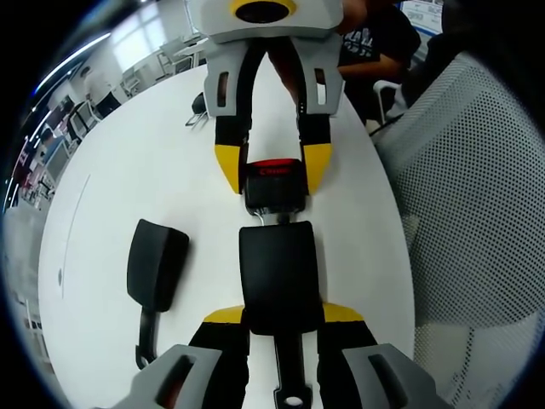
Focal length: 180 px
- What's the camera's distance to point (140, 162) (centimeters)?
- About 20.0 centimeters from the camera.
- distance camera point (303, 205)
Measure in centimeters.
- I'd estimate 13.9 centimeters.
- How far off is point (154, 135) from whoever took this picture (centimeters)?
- Roughly 22.3 centimeters.
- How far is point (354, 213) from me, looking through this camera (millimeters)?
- Estimated at 148 millimeters.
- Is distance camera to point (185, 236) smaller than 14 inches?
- yep
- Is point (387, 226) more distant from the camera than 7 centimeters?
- yep
